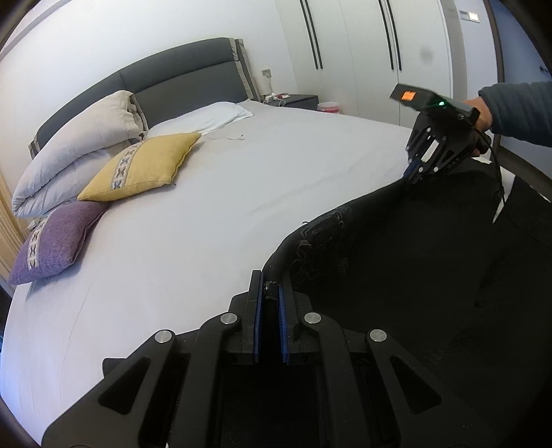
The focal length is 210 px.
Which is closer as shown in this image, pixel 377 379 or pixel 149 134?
pixel 377 379

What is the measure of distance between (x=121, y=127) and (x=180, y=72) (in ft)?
2.725

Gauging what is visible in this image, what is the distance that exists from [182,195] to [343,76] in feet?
5.750

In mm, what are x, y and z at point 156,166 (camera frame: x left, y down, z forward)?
(385, -199, 646)

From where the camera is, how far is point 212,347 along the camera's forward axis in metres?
0.061

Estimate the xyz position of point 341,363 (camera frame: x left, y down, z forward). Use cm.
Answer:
(-2.3, 4.3, 5.3)

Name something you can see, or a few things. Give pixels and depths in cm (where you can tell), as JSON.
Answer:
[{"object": "yellow square cushion", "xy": [141, 167], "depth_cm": 63.8}, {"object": "dark bedside table", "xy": [293, 101], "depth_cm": 169.3}, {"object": "white sheet", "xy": [214, 221]}, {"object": "purple cushion", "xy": [55, 241]}, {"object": "grey padded headboard", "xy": [179, 79], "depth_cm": 130.9}, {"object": "folded pale duvet", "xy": [76, 145]}]

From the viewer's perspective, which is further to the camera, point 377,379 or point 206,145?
point 206,145

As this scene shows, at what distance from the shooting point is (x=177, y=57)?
119.2 centimetres

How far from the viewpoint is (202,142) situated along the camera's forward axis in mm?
1067

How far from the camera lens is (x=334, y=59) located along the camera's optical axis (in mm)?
1423

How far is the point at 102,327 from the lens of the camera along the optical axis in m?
0.304

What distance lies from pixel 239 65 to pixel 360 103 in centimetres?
111.4

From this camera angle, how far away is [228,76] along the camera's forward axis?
1.494 metres

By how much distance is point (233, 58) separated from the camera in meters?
1.448

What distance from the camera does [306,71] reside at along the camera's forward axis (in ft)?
5.836

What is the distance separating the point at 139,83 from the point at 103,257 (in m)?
1.460

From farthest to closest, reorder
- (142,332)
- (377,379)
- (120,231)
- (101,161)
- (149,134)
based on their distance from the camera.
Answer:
(149,134) > (101,161) > (120,231) > (142,332) > (377,379)
